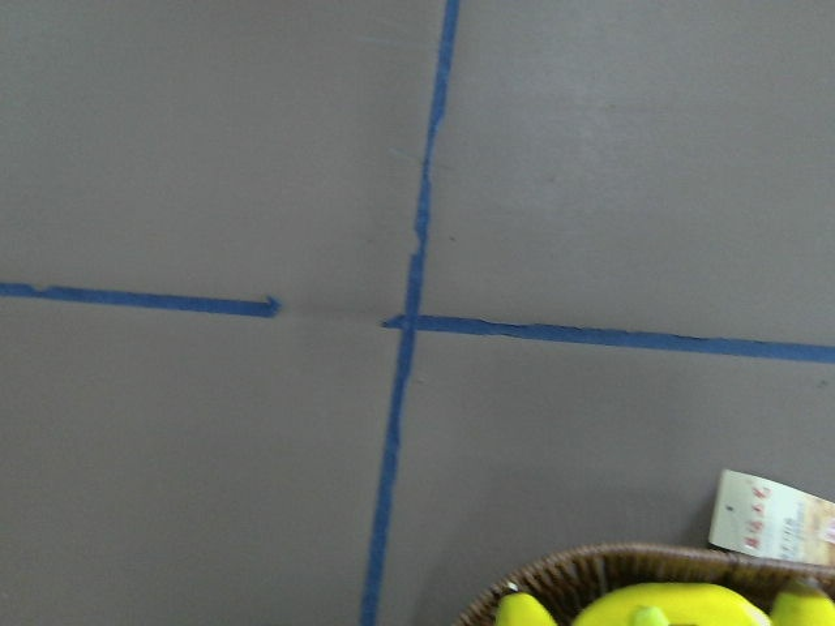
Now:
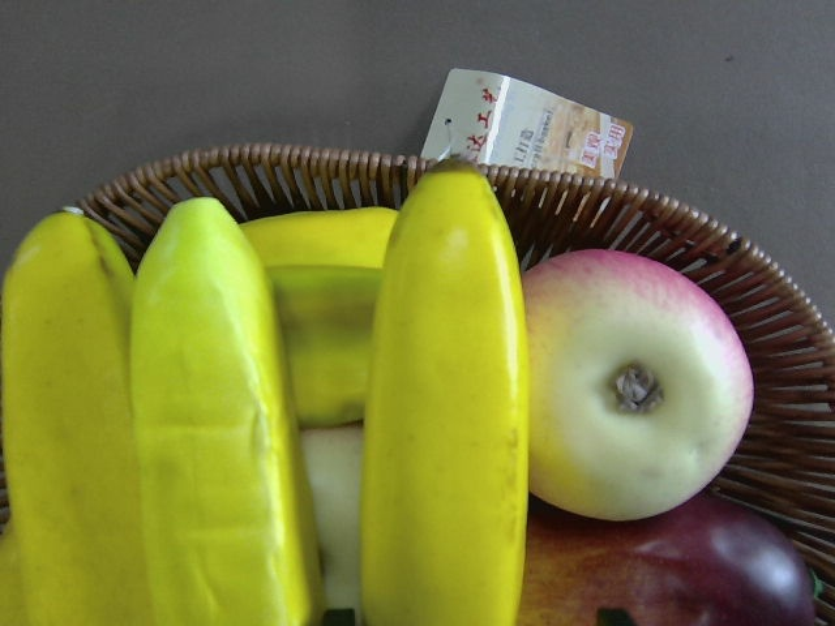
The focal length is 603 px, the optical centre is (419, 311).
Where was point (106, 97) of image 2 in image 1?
[480, 477]
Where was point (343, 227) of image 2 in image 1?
[696, 601]
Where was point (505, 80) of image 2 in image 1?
[768, 482]
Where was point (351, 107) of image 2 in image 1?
[654, 492]
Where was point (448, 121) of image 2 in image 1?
[729, 509]
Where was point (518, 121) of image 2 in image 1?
[782, 512]
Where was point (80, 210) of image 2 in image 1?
[515, 585]
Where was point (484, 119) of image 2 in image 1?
[758, 510]
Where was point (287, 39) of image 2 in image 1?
[607, 445]
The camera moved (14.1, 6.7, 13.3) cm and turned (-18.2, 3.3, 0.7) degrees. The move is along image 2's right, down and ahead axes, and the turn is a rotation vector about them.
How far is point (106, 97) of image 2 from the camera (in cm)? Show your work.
Same point in image 1: (480, 477)
Lens distortion: small
Corrected for the turn = (480, 477) rotated by (18.2, -3.3, -0.7) degrees = (444, 281)
Parallax in x = 444 − 106 = 338 px
Pixels from centre = 444 − 419 = 25 px
Depth = (focal length × move right − pixels from centre × move ahead) ÷ parallax = (603 × 14.1 − 25 × 13.3) ÷ 338 = (8502.3 − 332.5) ÷ 338 = 8169.8 ÷ 338 = 24.2 cm
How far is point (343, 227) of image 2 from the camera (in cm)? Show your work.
Same point in image 1: (696, 601)
Lens distortion: small
Corrected for the turn = (696, 601) rotated by (18.2, -3.3, -0.7) degrees = (634, 384)
Parallax in x = 634 − 343 = 291 px
Pixels from centre = 634 − 419 = 215 px
Depth = (focal length × move right − pixels from centre × move ahead) ÷ parallax = (603 × 14.1 − 215 × 13.3) ÷ 291 = (8502.3 − 2859.5) ÷ 291 = 5642.8 ÷ 291 = 19.4 cm
